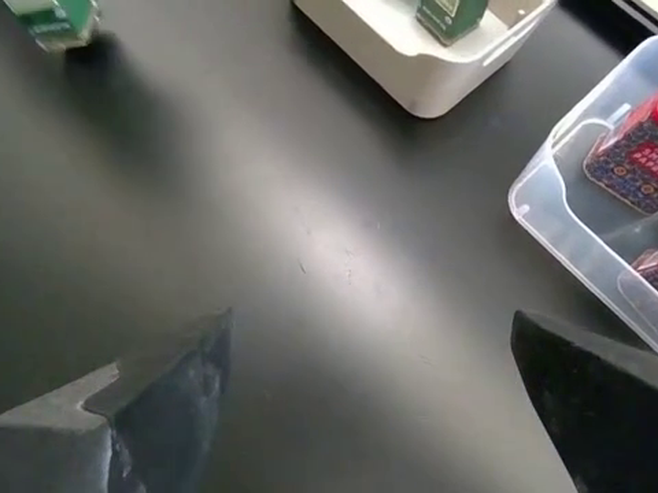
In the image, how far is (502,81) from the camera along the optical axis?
36.9cm

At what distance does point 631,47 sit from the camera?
38.3cm

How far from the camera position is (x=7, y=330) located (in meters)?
0.30

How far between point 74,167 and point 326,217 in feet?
0.63

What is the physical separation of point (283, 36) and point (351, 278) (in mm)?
215

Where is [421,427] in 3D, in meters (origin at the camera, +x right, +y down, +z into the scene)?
(0.061, 0.120, 0.291)

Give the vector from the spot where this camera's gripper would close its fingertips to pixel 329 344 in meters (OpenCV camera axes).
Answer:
(-0.012, 0.048, 0.195)

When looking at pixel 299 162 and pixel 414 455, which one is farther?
pixel 299 162

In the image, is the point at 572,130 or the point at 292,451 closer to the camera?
the point at 292,451

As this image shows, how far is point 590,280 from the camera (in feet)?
1.04

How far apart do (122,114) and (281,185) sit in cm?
13.8

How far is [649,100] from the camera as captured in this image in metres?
0.29

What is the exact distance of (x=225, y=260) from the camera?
0.32 m

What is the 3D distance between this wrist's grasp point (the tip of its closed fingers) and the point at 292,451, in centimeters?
21.2

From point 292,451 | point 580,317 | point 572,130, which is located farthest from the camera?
point 572,130

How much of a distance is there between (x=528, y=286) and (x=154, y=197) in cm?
28.2

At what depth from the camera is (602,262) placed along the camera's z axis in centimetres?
28.6

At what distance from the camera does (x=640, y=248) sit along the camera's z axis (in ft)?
1.09

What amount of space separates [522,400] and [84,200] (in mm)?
342

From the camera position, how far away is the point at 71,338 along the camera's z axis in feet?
0.98

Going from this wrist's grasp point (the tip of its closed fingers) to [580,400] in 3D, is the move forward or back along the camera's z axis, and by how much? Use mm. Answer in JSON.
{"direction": "back", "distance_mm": 28}

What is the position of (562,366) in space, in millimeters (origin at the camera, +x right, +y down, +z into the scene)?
(46, 23, 85)

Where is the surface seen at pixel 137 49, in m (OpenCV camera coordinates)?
(-0.157, -0.161, 0.364)

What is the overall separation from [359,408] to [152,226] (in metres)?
0.19

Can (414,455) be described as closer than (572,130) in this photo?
Yes

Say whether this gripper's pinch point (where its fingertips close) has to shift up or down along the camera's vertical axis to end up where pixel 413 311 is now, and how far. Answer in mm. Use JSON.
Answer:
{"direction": "down", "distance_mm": 27}

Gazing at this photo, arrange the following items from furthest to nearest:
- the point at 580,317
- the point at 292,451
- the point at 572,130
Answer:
the point at 572,130
the point at 580,317
the point at 292,451
